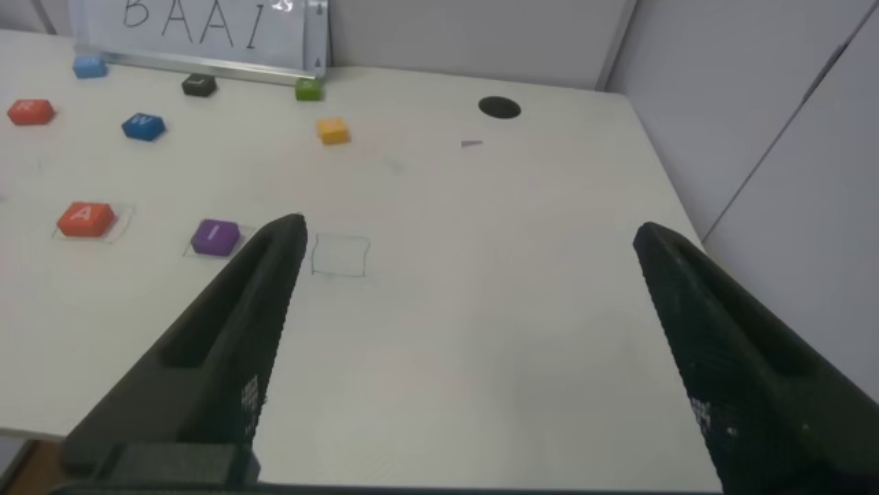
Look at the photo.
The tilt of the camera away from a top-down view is 44 degrees.
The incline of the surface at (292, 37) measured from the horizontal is 63 degrees.
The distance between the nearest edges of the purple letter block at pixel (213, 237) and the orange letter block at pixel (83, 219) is 8.4 centimeters.
